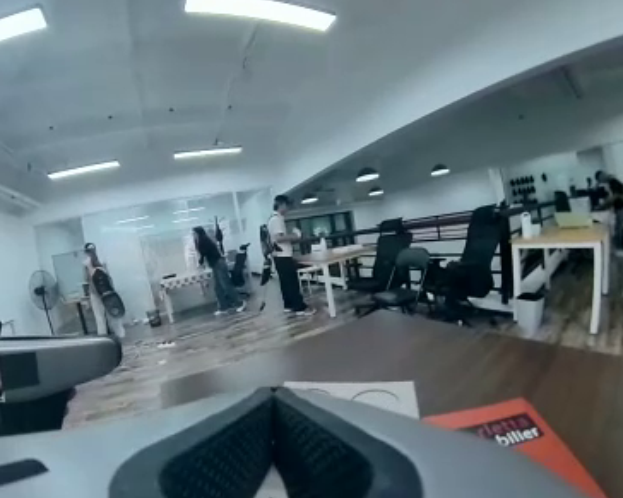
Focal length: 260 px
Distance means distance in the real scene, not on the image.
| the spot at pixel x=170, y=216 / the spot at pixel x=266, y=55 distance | 11.3 ft |
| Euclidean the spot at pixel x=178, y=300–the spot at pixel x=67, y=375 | 16.6 ft |
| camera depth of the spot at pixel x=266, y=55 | 10.0 ft |
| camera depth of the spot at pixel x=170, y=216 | 15.5 ft |
